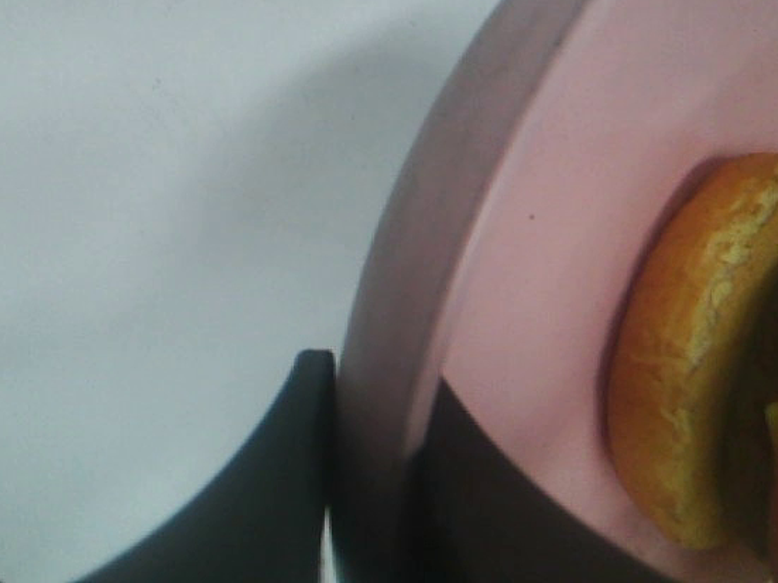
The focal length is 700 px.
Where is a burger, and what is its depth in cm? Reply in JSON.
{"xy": [695, 373], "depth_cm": 13.9}
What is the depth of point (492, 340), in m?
0.128
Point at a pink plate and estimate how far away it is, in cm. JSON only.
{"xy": [540, 188], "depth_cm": 12.7}
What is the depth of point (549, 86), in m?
0.081
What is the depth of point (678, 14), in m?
0.126
